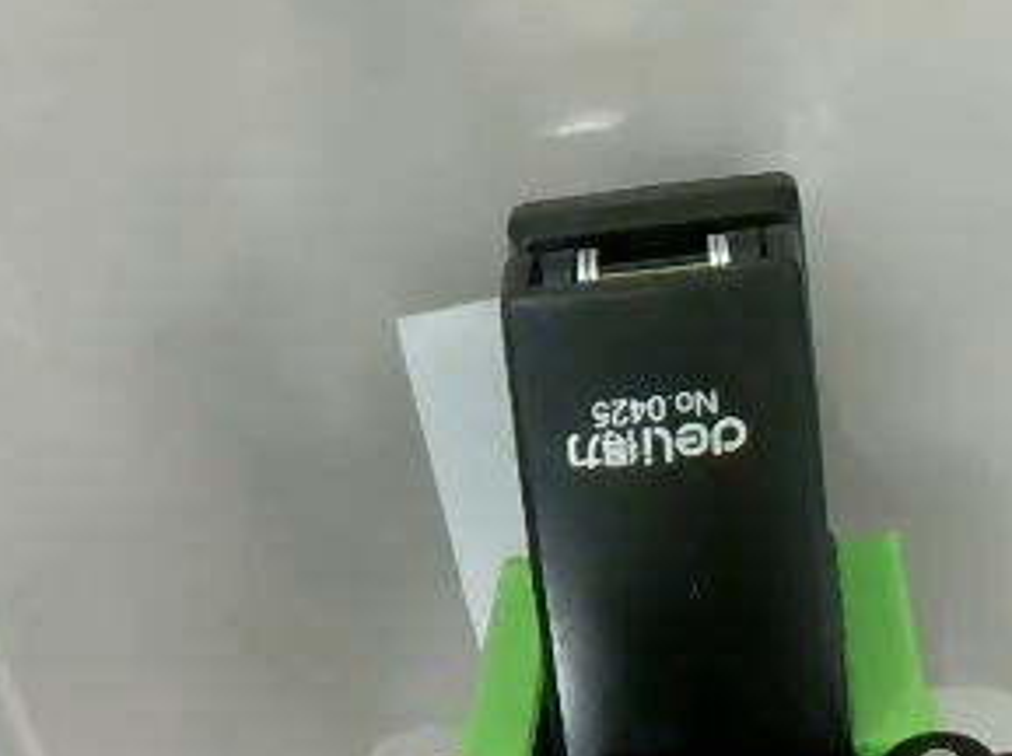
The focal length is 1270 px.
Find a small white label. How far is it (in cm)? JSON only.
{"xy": [663, 428], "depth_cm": 10.9}
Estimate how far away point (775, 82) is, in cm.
15.7
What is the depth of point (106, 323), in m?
0.157
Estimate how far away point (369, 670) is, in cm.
16.9
